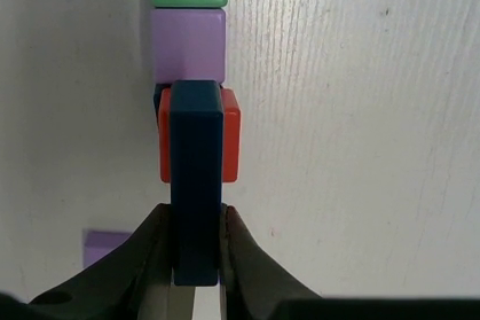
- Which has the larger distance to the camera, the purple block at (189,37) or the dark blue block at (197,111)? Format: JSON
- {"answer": "purple block"}
